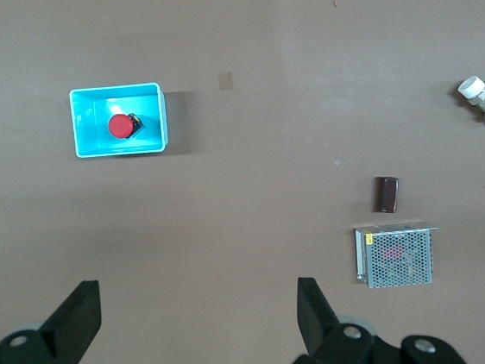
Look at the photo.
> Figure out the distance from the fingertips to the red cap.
Around 15.8 in
